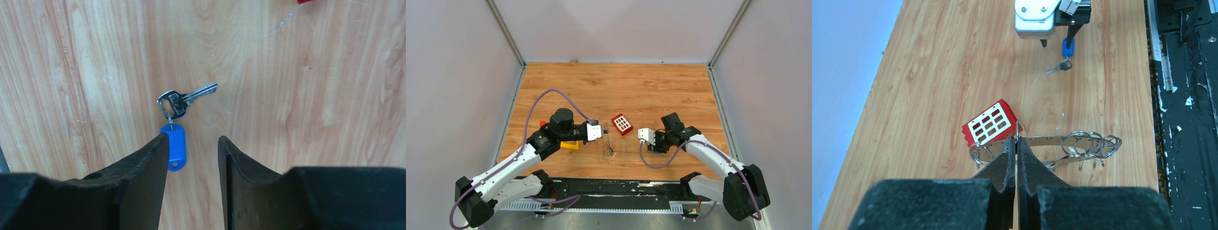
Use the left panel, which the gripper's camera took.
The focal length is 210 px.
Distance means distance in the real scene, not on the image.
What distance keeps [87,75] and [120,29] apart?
0.043 m

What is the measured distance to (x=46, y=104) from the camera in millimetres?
157

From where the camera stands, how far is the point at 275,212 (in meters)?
0.045

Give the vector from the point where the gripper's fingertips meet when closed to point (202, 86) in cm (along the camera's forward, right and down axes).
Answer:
(2.7, 0.8, -4.2)

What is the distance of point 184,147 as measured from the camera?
0.605ft

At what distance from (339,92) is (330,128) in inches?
1.53

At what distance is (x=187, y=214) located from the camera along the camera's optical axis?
0.217m

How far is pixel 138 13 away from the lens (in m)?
0.149

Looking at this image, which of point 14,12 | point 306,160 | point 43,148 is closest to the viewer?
point 14,12

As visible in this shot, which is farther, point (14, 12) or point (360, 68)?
point (360, 68)

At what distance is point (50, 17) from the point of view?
140 millimetres

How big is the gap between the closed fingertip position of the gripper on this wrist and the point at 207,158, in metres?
0.058

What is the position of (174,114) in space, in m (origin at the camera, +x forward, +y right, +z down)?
(0.178, -0.023, 0.001)

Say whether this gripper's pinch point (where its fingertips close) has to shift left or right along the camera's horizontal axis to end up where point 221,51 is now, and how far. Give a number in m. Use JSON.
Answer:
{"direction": "right", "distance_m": 0.022}

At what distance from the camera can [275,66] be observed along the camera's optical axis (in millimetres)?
183

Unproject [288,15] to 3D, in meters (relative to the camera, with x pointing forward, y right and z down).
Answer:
(0.170, 0.073, -0.082)

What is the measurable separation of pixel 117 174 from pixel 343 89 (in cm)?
22.0

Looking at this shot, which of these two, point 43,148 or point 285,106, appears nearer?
point 43,148

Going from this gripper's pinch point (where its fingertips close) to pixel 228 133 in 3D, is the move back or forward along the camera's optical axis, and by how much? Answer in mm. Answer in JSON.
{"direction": "forward", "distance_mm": 46}

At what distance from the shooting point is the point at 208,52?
168 millimetres

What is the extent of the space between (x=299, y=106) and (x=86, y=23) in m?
0.196

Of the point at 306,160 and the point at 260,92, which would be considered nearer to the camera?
the point at 260,92

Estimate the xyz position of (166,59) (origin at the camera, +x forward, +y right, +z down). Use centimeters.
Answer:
(16.4, -2.8, -4.3)

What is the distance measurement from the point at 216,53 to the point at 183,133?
0.074 meters

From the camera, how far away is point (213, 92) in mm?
180

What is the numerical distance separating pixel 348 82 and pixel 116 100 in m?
0.220

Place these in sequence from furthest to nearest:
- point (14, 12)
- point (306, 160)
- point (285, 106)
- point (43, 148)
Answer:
point (306, 160) > point (285, 106) > point (43, 148) > point (14, 12)
